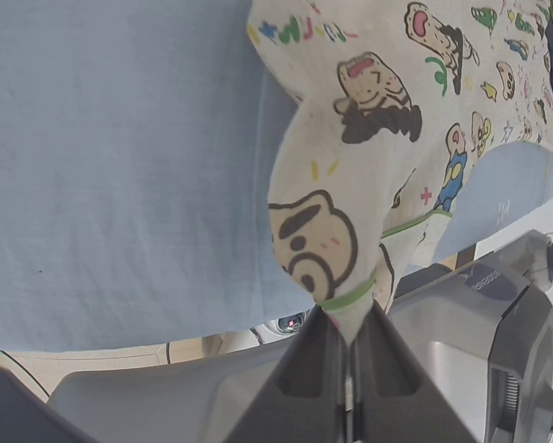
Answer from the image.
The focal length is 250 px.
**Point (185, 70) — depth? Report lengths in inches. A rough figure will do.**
4 inches.

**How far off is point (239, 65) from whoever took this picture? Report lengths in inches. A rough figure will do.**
4 inches.

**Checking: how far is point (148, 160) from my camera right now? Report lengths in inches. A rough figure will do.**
4 inches.

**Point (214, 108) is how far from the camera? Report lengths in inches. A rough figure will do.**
4 inches.

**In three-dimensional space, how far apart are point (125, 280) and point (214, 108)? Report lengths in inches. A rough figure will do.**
3 inches.

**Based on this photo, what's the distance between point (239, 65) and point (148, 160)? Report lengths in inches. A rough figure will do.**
2 inches.

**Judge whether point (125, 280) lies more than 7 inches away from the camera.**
Nope.

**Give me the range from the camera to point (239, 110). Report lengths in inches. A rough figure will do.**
4 inches.

